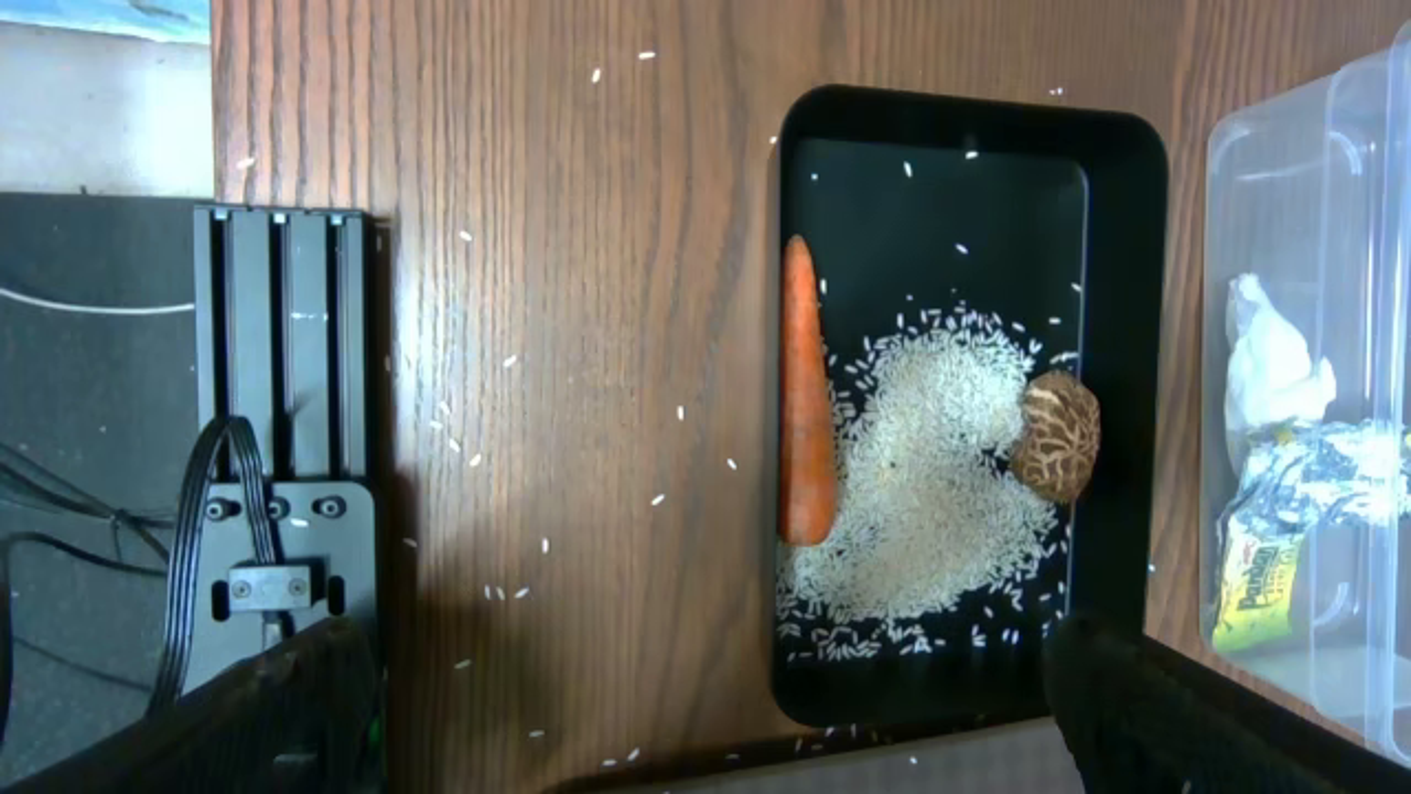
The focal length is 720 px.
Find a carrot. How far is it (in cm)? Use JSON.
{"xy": [805, 415], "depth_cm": 30.9}
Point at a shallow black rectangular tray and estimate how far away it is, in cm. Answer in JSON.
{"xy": [1050, 201], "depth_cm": 35.1}
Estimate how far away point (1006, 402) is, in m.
0.35
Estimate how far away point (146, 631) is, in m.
0.26
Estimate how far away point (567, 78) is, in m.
0.30
